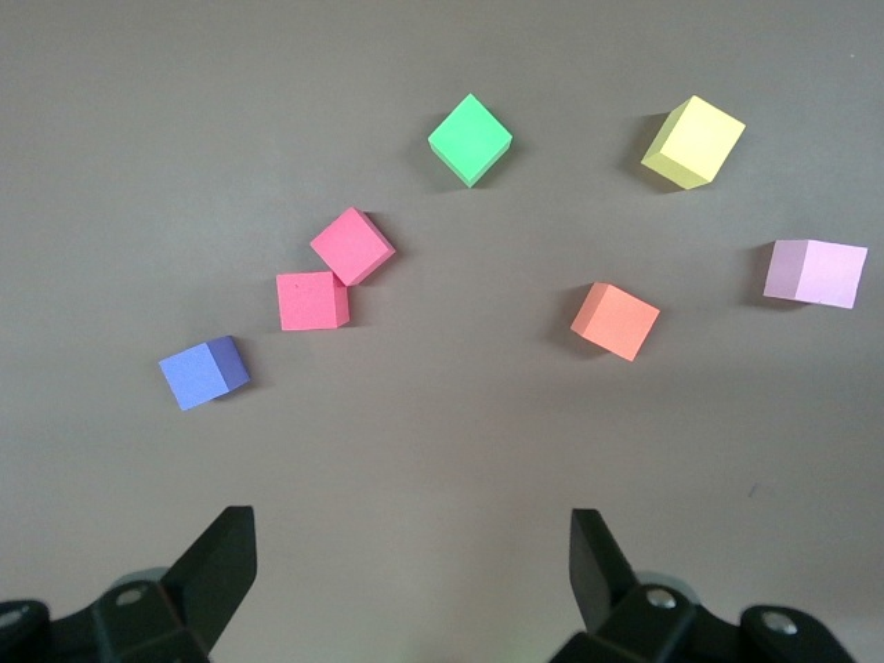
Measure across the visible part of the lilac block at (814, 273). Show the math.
True span ≈ 6.2 cm
Opposite edges: (810, 303), (820, 241)
Apparent span = sqrt((820 - 810)^2 + (303 - 241)^2) = 63 px
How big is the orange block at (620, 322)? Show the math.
True span ≈ 7.2 cm
Opposite edges: (583, 304), (645, 335)
Apparent span = sqrt((645 - 583)^2 + (335 - 304)^2) = 69 px
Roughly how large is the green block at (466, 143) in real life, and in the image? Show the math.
True span ≈ 6.7 cm
Opposite edges: (446, 164), (494, 116)
Apparent span = sqrt((494 - 446)^2 + (164 - 116)^2) = 68 px
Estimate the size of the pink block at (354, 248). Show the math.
True span ≈ 6.4 cm
Opposite edges: (331, 222), (372, 269)
Apparent span = sqrt((372 - 331)^2 + (269 - 222)^2) = 62 px
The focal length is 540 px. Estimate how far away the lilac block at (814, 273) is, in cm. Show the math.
Depth = focal length * true span / apparent span = 540 * 6.2 / 63 = 53.1 cm
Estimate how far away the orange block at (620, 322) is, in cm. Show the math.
Depth = focal length * true span / apparent span = 540 * 7.2 / 69 = 56.3 cm
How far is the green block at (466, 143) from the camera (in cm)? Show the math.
Depth = focal length * true span / apparent span = 540 * 6.7 / 68 = 53.2 cm
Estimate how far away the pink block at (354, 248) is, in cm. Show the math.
Depth = focal length * true span / apparent span = 540 * 6.4 / 62 = 55.7 cm
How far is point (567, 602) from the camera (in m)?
0.668
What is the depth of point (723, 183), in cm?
59.0
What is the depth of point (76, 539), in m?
0.682
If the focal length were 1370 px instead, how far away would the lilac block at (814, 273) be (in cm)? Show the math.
Depth = focal length * true span / apparent span = 1370 * 6.2 / 63 = 134.8 cm
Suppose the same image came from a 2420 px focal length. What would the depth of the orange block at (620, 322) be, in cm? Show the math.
Depth = focal length * true span / apparent span = 2420 * 7.2 / 69 = 252.5 cm
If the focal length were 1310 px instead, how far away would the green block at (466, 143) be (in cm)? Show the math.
Depth = focal length * true span / apparent span = 1310 * 6.7 / 68 = 129.1 cm
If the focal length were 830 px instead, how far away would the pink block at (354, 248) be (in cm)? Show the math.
Depth = focal length * true span / apparent span = 830 * 6.4 / 62 = 85.7 cm
